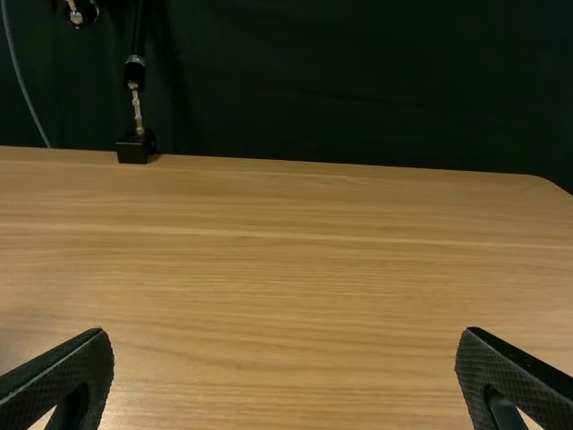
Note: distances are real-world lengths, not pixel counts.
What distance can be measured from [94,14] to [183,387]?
0.487m

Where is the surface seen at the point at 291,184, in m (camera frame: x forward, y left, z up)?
(0.539, -0.007, 0.046)

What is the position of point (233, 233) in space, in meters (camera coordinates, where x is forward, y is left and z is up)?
(0.419, 0.062, -0.022)

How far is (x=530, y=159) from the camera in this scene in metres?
0.702

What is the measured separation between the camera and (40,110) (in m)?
0.643

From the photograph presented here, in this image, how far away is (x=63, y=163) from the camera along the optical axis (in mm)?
559

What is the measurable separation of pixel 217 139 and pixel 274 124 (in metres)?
0.115

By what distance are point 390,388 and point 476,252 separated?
0.229 metres

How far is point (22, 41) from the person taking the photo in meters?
0.590

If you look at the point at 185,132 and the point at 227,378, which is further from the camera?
the point at 185,132

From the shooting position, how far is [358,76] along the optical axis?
63.7 centimetres

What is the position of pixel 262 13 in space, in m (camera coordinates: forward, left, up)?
(0.594, 0.039, 0.336)

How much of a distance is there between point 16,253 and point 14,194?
0.147 metres

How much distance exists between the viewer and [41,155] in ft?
1.902

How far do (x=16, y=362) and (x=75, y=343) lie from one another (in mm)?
243

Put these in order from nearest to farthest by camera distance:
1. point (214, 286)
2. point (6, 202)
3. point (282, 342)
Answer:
1. point (282, 342)
2. point (214, 286)
3. point (6, 202)

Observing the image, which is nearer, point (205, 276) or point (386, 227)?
point (205, 276)

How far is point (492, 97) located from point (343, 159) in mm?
287

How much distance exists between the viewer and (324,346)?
0.943 feet

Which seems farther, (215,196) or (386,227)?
(215,196)

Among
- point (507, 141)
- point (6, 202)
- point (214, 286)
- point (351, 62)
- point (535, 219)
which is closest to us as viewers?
point (214, 286)

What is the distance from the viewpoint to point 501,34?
602mm

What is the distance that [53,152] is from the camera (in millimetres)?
594
